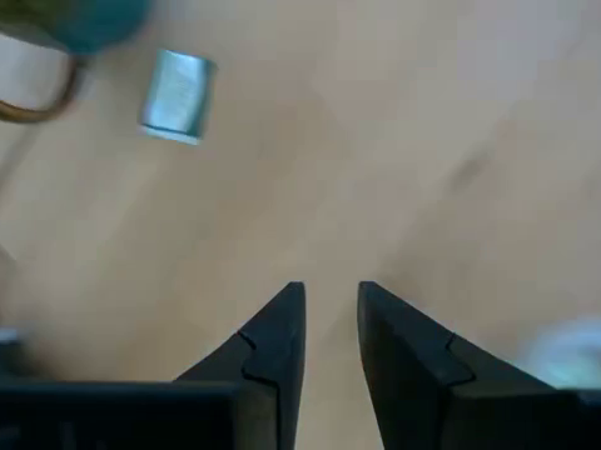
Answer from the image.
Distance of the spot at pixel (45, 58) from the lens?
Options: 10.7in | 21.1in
10.7in
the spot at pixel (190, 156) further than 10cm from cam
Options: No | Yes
Yes
